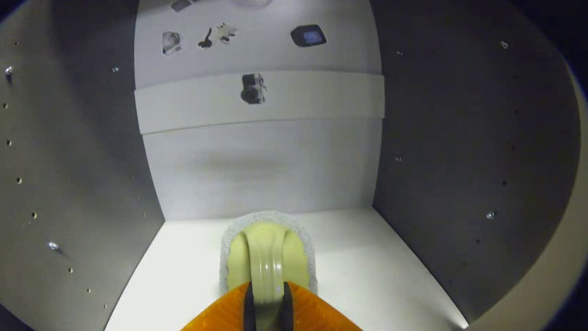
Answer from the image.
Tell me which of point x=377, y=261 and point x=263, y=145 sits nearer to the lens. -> point x=377, y=261
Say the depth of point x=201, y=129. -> 10.8 in
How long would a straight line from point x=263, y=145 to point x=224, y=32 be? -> 7.2 in
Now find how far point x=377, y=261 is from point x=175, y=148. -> 11.5 in
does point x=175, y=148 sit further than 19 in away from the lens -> no
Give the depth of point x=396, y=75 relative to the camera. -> 10.1 in
